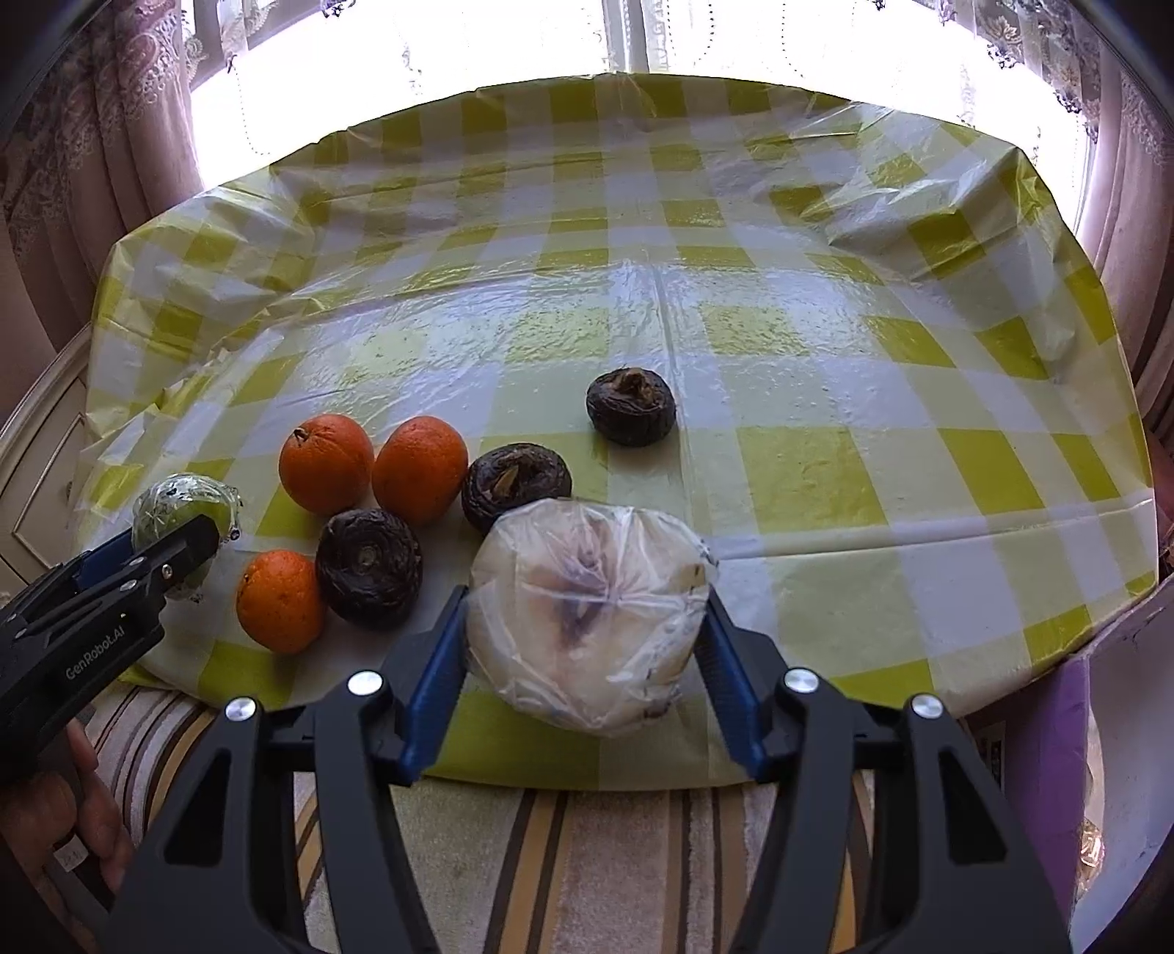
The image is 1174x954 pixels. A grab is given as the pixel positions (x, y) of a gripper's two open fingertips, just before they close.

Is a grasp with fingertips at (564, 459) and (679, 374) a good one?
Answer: Yes

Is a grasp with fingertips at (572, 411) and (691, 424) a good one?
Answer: Yes

